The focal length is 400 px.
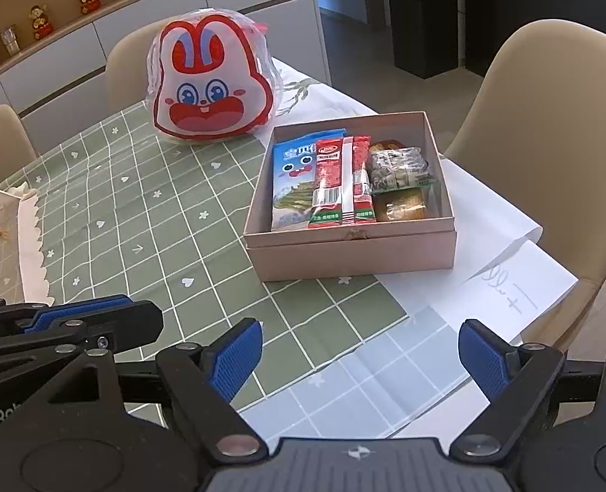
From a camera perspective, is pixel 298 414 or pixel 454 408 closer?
pixel 454 408

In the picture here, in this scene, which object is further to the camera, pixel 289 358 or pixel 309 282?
pixel 309 282

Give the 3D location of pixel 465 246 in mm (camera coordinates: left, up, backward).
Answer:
(-167, -1, -401)

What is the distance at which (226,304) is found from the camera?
1.375ft

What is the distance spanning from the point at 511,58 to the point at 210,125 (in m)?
0.575

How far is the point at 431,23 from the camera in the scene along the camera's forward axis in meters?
2.113

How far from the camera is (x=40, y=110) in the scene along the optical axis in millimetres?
1260

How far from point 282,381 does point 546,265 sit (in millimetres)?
283

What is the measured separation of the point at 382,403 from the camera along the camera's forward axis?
0.315 m

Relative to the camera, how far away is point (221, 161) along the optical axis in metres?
0.607

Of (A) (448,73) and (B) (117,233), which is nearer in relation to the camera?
(B) (117,233)

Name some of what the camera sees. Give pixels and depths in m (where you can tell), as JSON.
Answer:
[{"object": "clear-wrapped snack", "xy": [400, 171]}, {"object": "pink box", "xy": [353, 247], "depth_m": 0.380}, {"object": "blue snack bag", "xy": [293, 181], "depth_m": 0.443}]

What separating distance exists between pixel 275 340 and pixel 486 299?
20.3 centimetres

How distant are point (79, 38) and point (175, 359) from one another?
61.37 inches

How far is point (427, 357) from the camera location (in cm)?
33.4

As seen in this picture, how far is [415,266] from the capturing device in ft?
1.283

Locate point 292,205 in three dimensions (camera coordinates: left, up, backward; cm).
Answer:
(1.2, 4.2, -42.2)

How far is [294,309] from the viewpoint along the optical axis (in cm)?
39.7
